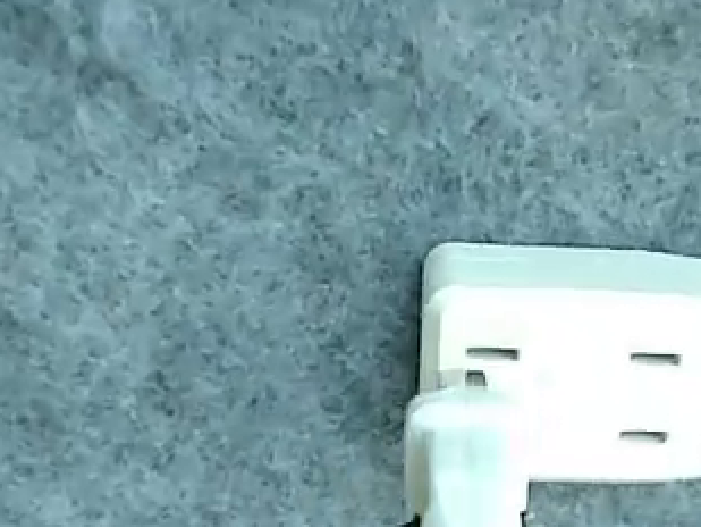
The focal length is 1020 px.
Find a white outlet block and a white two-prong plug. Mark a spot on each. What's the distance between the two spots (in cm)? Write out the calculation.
White outlet block: at (627, 357), depth ≈ 13.7 cm
White two-prong plug: at (466, 514), depth ≈ 12.0 cm
Difference in the image plane ≈ 2.9 cm
Depth difference = 13.7 - 12.0 = 1.7 cm
Distance = sqrt(difference in the image plane^2 + depth difference^2) = sqrt(2.9^2 + 1.7^2) = 3.4 cm
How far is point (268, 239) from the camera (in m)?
0.147
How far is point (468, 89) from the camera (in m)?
0.142
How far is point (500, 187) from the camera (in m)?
0.147
